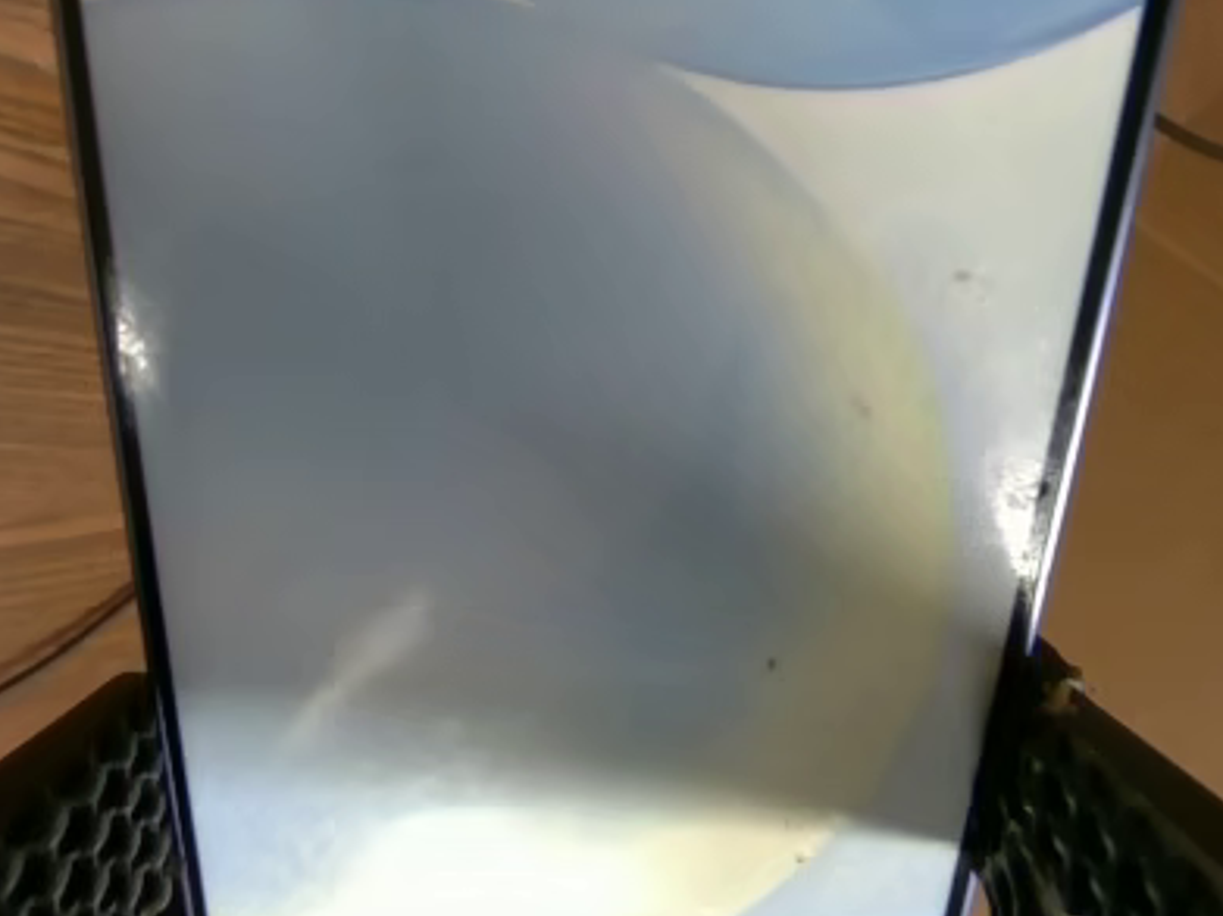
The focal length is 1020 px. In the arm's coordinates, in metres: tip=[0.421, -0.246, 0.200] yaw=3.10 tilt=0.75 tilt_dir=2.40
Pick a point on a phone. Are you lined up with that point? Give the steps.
Phone: pixel (614, 107)
Spot straight below the gripper: (527, 730)
Gap right in the image ≈ 0.020 m
Gap up in the image ≈ 0.051 m
Image right, in the arm's axes = (cos(yaw), sin(yaw)) = (cos(3.10), sin(3.10)) = (-0.999, 0.042)
Image up, in the arm's axes = (-sin(yaw), cos(yaw)) = (-0.042, -0.999)
Move = gap right × image right + gap up × image up = 0.020 × (-0.999, 0.042) + 0.051 × (-0.042, -0.999) = (-0.022, -0.050) m
Target = tip + move = (0.421, -0.246) + (-0.022, -0.050) = (0.399, -0.296) m
Distance to move = √((-0.022)² + (-0.050)²) = 0.055 m
Lined up (within 0.02 m)? 0.055 ≥ 0.02, so no
